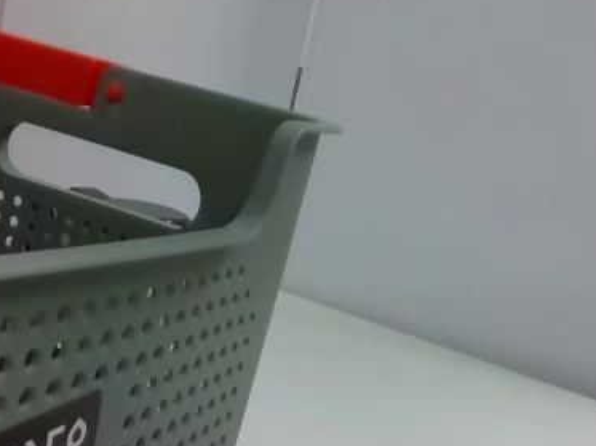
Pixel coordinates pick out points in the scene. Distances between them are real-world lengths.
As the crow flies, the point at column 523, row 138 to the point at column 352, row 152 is 14.8 cm.
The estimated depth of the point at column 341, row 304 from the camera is 88.9 cm.
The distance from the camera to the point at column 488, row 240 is 84.1 cm.
